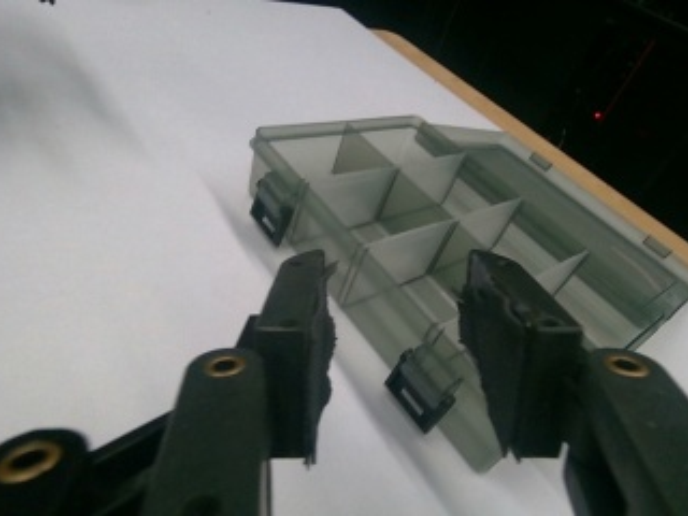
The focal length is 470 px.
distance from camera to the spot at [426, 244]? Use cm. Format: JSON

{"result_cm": 23.6}

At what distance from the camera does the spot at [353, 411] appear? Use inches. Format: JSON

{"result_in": 7.5}

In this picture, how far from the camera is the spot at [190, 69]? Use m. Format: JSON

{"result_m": 0.375}

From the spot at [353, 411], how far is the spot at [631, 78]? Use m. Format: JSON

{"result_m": 1.934}

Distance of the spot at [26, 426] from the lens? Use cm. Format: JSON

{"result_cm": 15.6}

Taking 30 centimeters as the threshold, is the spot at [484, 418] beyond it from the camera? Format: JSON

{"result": false}

